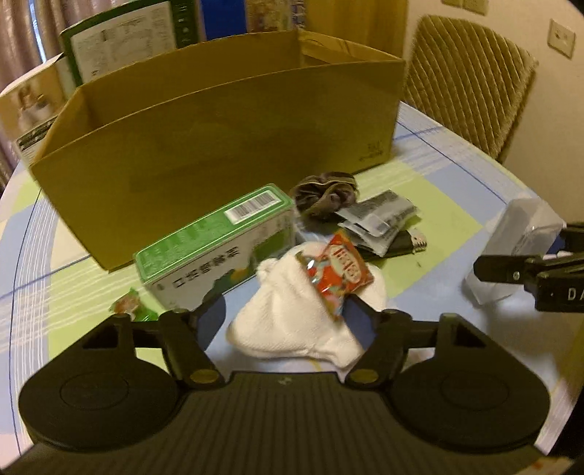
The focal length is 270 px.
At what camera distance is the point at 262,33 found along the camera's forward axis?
1.031 feet

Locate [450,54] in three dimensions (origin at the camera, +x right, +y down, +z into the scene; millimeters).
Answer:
(511, -548, 590)

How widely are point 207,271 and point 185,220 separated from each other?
6.7 centimetres

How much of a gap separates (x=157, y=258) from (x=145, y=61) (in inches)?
10.98

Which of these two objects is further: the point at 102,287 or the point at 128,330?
the point at 102,287

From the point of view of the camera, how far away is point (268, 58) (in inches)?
13.67

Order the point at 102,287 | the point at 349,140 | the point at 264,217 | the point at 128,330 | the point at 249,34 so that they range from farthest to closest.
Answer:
1. the point at 249,34
2. the point at 349,140
3. the point at 102,287
4. the point at 264,217
5. the point at 128,330

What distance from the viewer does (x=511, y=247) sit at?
0.134 metres

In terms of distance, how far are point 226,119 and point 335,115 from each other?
0.323 feet

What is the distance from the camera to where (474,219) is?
0.246m

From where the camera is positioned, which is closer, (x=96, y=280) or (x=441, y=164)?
(x=96, y=280)

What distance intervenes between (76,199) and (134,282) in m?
0.091

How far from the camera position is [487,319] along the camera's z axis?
0.171 metres

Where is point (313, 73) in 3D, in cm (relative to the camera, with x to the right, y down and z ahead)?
(2.1, -12.0, 18.1)

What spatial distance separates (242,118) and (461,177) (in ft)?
0.921

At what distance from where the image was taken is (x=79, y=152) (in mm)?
135

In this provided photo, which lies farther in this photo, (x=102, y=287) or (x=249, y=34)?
(x=249, y=34)

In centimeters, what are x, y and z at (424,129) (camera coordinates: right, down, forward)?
(22.3, -16.4, 37.4)

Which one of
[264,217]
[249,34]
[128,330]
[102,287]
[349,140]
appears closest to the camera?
[128,330]

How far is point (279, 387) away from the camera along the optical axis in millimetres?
57

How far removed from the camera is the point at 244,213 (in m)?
0.184

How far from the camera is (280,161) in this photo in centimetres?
23.0

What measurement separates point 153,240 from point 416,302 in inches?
8.86
